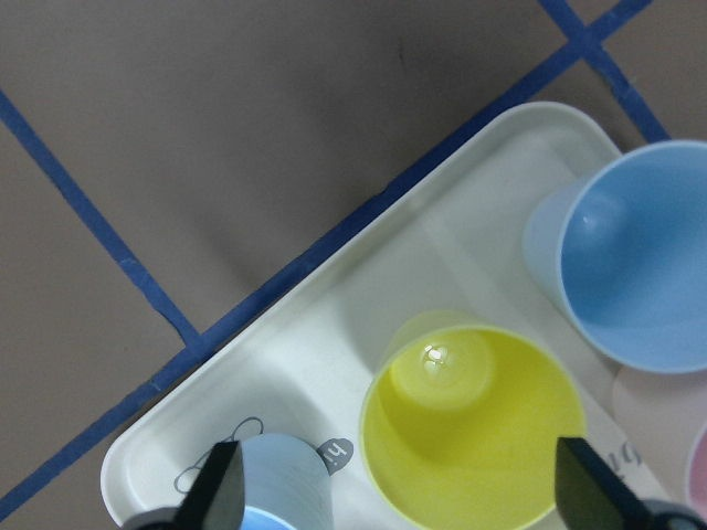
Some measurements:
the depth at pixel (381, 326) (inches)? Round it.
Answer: 10in
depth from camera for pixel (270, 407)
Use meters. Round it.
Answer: 0.25m
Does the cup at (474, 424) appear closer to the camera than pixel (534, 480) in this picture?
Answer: Nope
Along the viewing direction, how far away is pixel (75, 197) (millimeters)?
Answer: 242mm
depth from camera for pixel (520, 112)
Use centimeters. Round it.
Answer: 23cm
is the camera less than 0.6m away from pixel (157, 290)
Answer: Yep
